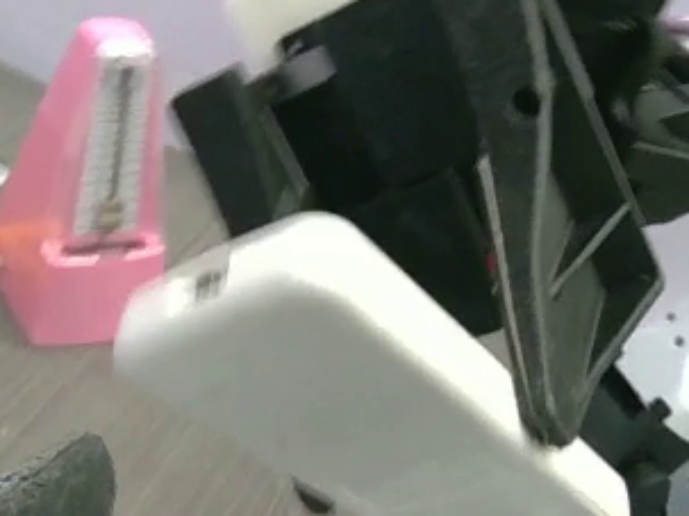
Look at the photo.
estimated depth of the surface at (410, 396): 0.186 m
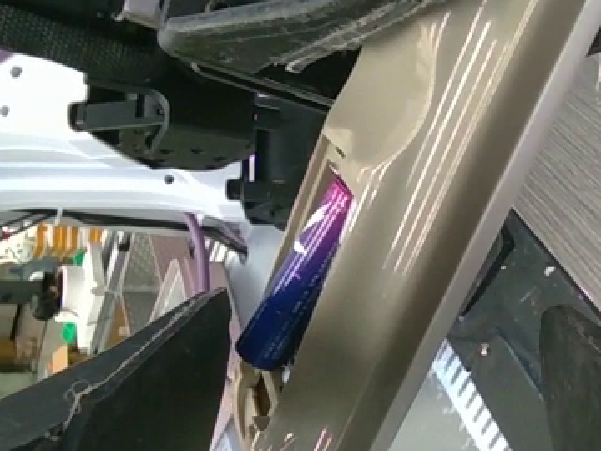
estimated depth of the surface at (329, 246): 0.134 m
